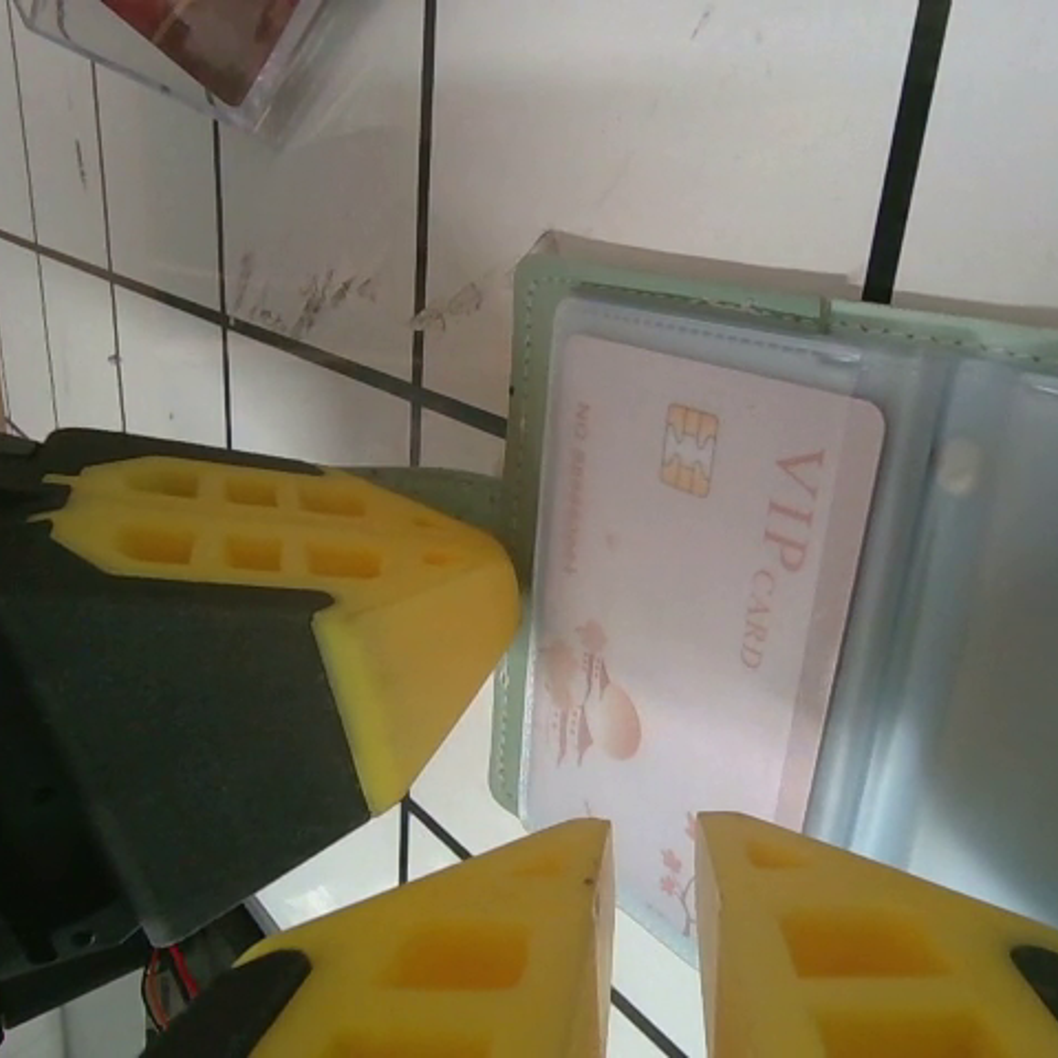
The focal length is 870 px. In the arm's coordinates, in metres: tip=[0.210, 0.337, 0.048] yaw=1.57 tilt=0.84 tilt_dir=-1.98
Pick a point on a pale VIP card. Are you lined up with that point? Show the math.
Pale VIP card: pixel (695, 596)
Where the gripper would land if it went straight down: (817, 773)
Error right in the picture ≈ -0.020 m
Error up in the picture ≈ 0.021 m
Picture right, in the arm's axes = (cos(yaw), sin(yaw)) = (cos(1.57), sin(1.57)) = (0.001, 1.000)
Picture up, in the arm's axes = (-sin(yaw), cos(yaw)) = (-1.000, 0.001)
Move = error right · picture right + error up · picture up = -0.020 · (0.001, 1.000) + 0.021 · (-1.000, 0.001) = (-0.021, -0.020) m
Goal = tip + move = (0.210, 0.337) + (-0.021, -0.020) = (0.189, 0.317) m
Length of the move = √((-0.021)² + (-0.020)²) = 0.029 m
Lined up (within 0.02 m)? 0.029 ≥ 0.02, so no
